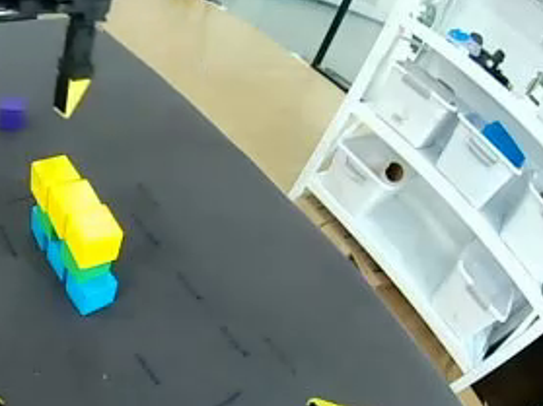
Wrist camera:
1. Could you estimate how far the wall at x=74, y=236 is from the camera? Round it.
0.26 m from the camera.
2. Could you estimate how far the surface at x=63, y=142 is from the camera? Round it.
0.44 m from the camera.
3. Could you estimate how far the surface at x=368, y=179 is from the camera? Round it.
1.64 m from the camera.
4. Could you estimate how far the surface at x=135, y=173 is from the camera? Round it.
0.45 m from the camera.
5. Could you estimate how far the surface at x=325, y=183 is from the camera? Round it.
1.81 m from the camera.
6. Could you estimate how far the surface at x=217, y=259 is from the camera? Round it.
0.41 m from the camera.
